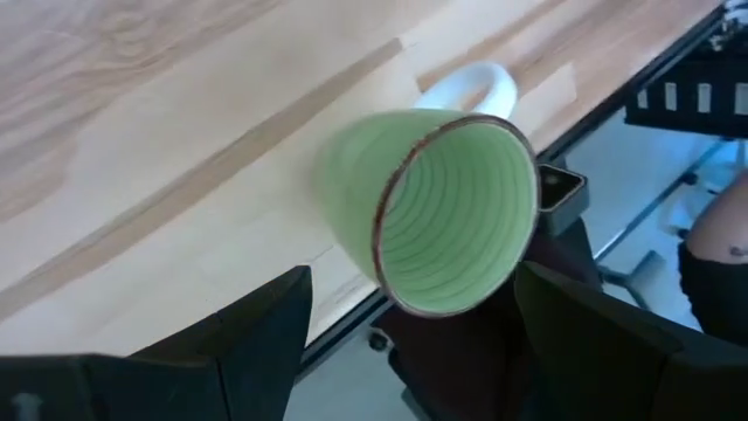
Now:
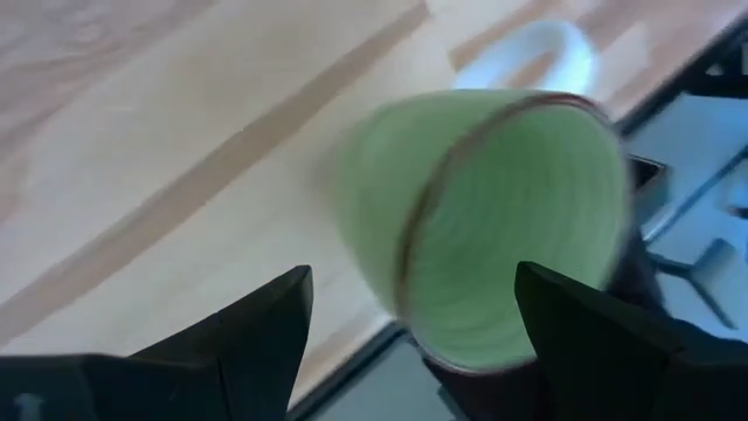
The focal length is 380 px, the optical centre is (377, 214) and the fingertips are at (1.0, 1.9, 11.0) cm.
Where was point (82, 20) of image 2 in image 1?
[128, 39]
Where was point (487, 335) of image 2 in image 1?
[437, 291]
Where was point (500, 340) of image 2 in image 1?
[446, 295]
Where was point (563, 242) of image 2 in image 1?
[494, 229]
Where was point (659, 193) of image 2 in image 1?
[583, 200]
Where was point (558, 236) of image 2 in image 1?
[490, 225]
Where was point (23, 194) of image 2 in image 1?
[67, 177]
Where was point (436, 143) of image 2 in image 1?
[395, 150]
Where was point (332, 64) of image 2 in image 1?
[321, 84]
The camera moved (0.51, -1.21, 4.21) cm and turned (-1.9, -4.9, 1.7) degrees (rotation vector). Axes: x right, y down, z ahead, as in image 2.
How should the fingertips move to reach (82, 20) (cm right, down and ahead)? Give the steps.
Same point in image 1: (128, 39)
Lens distortion: small
With the camera's turn undone = (128, 39) rotated by (1.9, 4.9, -1.7) degrees = (164, 40)
Shift in x = 164 − 82 = 82 px
Pixels from centre = 164 − 377 = -213 px
Depth = (focal length × move right − pixels from centre × move ahead) / shift = (380 × 0.51 − (-213) × 4.21) / 82 = (193.8 − (-896.73)) / 82 = 1090.53 / 82 = 13.3 cm
Right of the camera ≈ -10.5 cm
Down from the camera ≈ -6.9 cm
From the fingertips = (right, down, depth) − fingertips = (-10.5, -6.9, 13.3) − (1.0, 1.9, 11.0) = (-11.5, -8.8, 2.3) cm
Between the fingers? no
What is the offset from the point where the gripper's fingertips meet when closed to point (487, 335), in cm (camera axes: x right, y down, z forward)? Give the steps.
Same point in image 1: (437, 291)
Lens distortion: small
With the camera's turn undone = (437, 291) rotated by (1.9, 4.9, -1.7) degrees = (472, 277)
Shift in y = 277 − 335 = -58 px
Pixels from centre = 277 − 214 = 63 px
Depth = (focal length × move down − pixels from centre × move ahead) / shift = (380 × (-1.21) − 63 × 4.21) / (-58) = (-459.8 − 265.23) / (-58) = -725.03 / (-58) = 12.5 cm
Right of the camera = (x − centre x) × depth / focal length = (487 − 377) × 12.5 / 380 = 3.6 cm
Down from the camera = (y − centre y) × depth / focal length = (335 − 214) × 12.5 / 380 = 4.0 cm
From the fingertips = (right, down, depth) − fingertips = (3.6, 4.0, 12.5) − (1.0, 1.9, 11.0) = (2.6, 2.1, 1.5) cm
Between the fingers? no
